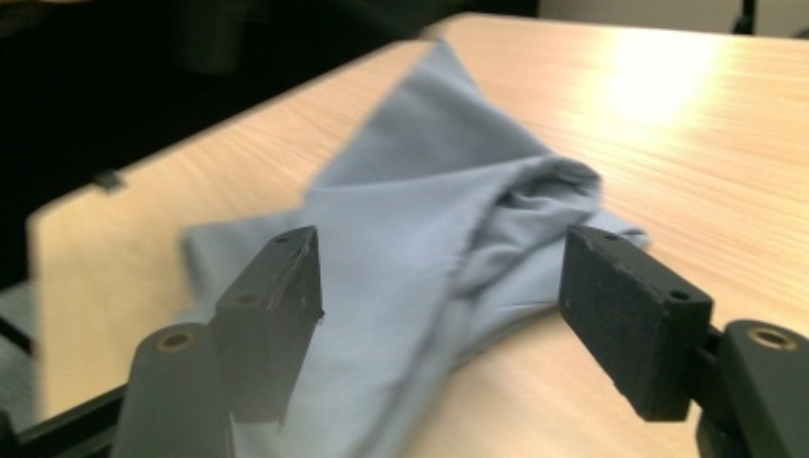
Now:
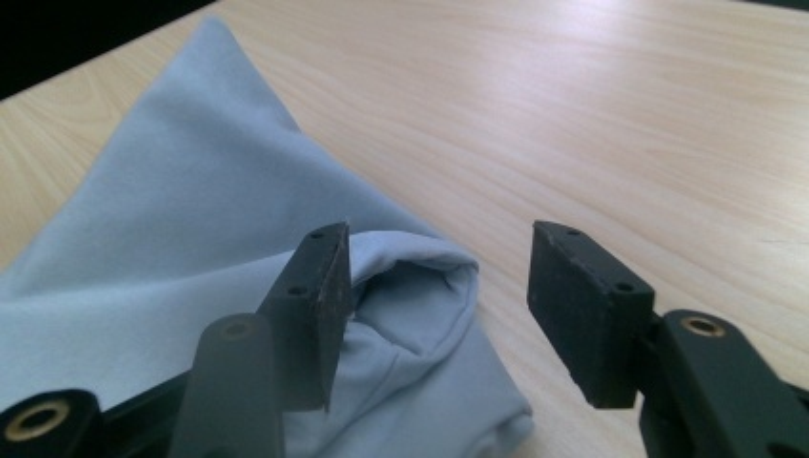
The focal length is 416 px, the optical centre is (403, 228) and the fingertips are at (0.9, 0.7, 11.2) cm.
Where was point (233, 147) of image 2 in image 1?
[455, 106]
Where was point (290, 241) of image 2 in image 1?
[477, 164]
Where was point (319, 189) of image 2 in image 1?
[500, 134]
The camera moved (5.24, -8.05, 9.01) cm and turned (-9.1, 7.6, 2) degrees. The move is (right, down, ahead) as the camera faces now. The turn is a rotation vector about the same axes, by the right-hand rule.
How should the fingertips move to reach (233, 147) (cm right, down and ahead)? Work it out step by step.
Match in image 1: (455, 106)
Lens distortion: small
Without the rotation = (455, 106) rotated by (9.1, -7.6, -2) degrees = (395, 30)
Disparity in x = 395 − 233 = 162 px
Pixels from centre = 395 − 403 = -8 px
Depth = (focal length × move right − pixels from centre × move ahead) ÷ disparity = (416 × 5.24 − (-8) × 9.01) ÷ 162 = (2179.84 − (-72.08)) ÷ 162 = 2251.92 ÷ 162 = 13.9 cm
Right of the camera = (x − centre x) × depth ÷ focal length = (233 − 403) × 13.9 ÷ 416 = -5.7 cm
Down from the camera = (y − centre y) × depth ÷ focal length = (147 − 228) × 13.9 ÷ 416 = -2.7 cm
From the fingertips = (right, down, depth) − fingertips = (-5.7, -2.7, 13.9) − (0.9, 0.7, 11.2) = (-6.6, -3.4, 2.7) cm
Between the fingers? no
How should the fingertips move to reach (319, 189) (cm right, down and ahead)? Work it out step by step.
Match in image 1: (500, 134)
Lens distortion: small
Without the rotation = (500, 134) rotated by (9.1, -7.6, -2) degrees = (442, 62)
Disparity in y = 62 − 189 = -127 px
Pixels from centre = 62 − 228 = -166 px
Depth = (focal length × move down − pixels from centre × move ahead) ÷ disparity = (416 × (-8.05) − (-166) × 9.01) ÷ (-127) = (-3348.8 − (-1495.66)) ÷ (-127) = -1853.14 ÷ (-127) = 14.6 cm
Right of the camera = (x − centre x) × depth ÷ focal length = (319 − 403) × 14.6 ÷ 416 = -2.9 cm
Down from the camera = (y − centre y) × depth ÷ focal length = (189 − 228) × 14.6 ÷ 416 = -1.4 cm
From the fingertips = (right, down, depth) − fingertips = (-2.9, -1.4, 14.6) − (0.9, 0.7, 11.2) = (-3.8, -2.1, 3.4) cm
Between the fingers? no
